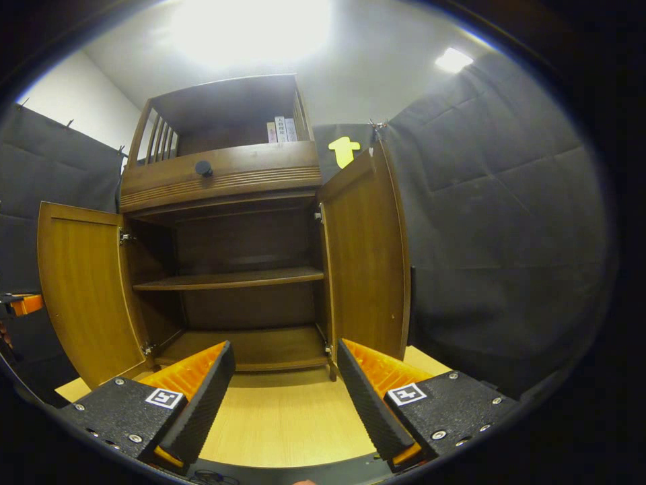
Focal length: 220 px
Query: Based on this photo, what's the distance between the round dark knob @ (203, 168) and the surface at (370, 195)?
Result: Around 36.0 centimeters.
